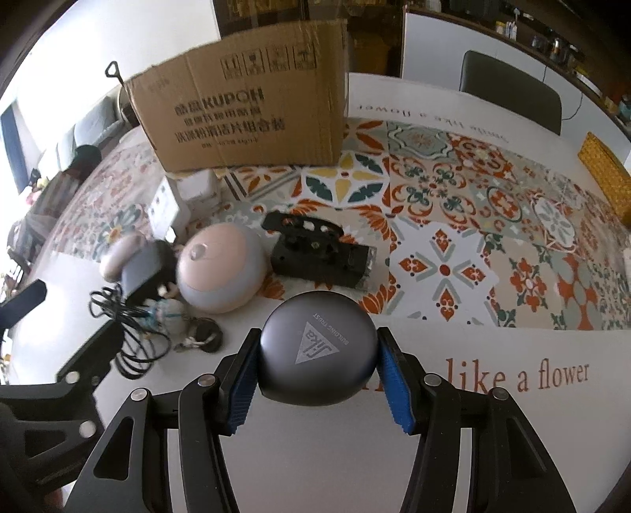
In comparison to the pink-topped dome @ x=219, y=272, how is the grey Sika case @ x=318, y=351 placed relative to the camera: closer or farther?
closer
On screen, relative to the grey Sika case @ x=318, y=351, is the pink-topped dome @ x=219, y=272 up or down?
up
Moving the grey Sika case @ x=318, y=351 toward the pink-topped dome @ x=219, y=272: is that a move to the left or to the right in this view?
left
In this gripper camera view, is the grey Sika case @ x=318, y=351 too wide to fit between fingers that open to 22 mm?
yes
